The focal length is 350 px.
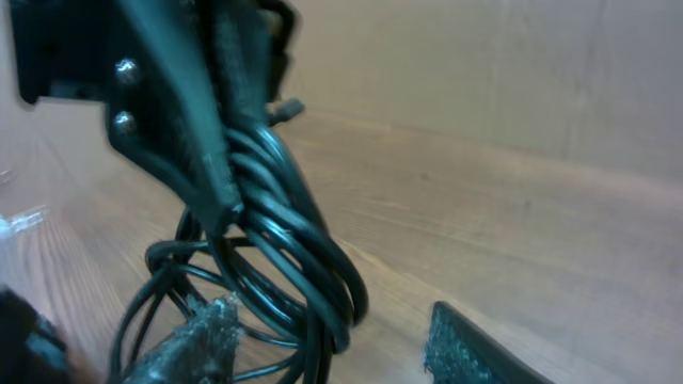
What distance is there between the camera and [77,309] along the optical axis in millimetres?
531

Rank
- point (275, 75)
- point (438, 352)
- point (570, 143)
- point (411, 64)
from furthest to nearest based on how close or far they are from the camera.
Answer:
1. point (411, 64)
2. point (570, 143)
3. point (275, 75)
4. point (438, 352)

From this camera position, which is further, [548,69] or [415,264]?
[548,69]

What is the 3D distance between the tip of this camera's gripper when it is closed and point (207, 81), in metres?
0.077

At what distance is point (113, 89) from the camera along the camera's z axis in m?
0.116

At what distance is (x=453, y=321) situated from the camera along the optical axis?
78 millimetres

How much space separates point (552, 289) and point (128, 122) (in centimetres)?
46.4

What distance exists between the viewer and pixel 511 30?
574mm

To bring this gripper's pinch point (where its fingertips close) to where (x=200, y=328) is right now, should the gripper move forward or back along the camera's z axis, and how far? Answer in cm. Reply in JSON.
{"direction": "back", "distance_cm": 2.1}

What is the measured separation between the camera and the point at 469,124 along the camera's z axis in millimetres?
716

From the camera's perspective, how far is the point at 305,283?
0.357ft

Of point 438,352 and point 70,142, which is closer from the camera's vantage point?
point 438,352

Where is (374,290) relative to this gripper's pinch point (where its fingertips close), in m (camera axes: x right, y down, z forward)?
(0.047, 0.098, 0.364)

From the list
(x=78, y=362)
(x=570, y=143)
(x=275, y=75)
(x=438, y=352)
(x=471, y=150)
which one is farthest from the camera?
(x=471, y=150)

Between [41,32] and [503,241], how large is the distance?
1.689 feet

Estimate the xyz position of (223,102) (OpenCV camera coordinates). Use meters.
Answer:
(-0.035, -0.027, 0.105)

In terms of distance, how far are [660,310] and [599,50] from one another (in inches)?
14.50

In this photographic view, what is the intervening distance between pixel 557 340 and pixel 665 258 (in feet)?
0.631

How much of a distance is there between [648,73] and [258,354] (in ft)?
2.137

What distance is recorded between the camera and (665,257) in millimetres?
422

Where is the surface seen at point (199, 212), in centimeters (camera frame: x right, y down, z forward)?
(-4.0, 0.6, 9.9)

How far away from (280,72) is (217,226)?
100 millimetres

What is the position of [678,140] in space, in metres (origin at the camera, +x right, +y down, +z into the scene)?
(0.496, -0.073, 0.501)

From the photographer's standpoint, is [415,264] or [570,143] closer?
[415,264]

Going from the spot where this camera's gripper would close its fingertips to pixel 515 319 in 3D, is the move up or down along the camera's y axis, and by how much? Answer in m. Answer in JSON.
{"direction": "down", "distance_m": 0.112}

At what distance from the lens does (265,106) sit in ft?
0.361

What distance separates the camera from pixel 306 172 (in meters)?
0.736
